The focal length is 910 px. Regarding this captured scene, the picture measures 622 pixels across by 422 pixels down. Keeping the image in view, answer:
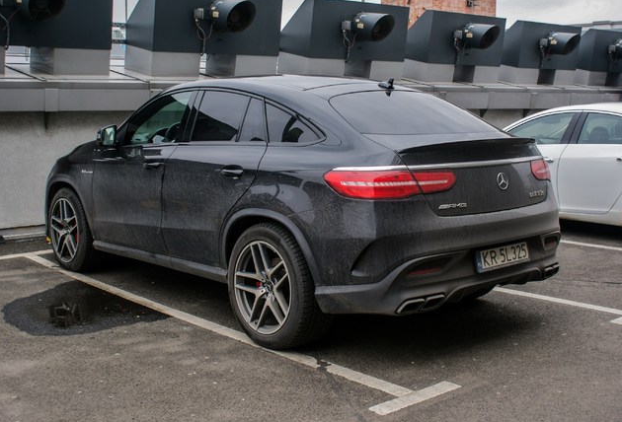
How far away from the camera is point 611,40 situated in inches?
695

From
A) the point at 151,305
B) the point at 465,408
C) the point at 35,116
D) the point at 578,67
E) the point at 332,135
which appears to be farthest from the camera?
the point at 578,67

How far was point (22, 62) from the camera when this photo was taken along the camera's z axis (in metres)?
10.4

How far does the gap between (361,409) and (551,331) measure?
1.88 m

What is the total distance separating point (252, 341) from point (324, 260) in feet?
2.89

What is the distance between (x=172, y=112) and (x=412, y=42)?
8729 mm

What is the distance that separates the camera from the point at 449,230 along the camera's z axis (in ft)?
16.3

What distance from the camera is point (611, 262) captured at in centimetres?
814

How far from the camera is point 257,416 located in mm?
4348

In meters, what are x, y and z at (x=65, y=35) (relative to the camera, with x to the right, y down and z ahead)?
(-2.63, -1.89, 9.79)

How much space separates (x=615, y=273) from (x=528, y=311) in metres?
1.72

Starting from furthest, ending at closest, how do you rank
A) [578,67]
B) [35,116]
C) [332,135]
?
[578,67], [35,116], [332,135]

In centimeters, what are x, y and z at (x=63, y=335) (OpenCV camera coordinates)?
(-155, 78, 571)

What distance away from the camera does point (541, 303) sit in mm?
6526

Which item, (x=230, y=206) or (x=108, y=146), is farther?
(x=108, y=146)

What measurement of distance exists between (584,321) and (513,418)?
6.36 feet

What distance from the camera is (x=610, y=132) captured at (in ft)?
30.5

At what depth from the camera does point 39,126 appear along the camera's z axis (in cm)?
917

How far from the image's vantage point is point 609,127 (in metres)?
9.34

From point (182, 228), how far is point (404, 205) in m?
1.82

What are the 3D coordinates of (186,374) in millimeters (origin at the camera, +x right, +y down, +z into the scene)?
(-679, 888, 4962)

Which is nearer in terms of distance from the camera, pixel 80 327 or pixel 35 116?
pixel 80 327
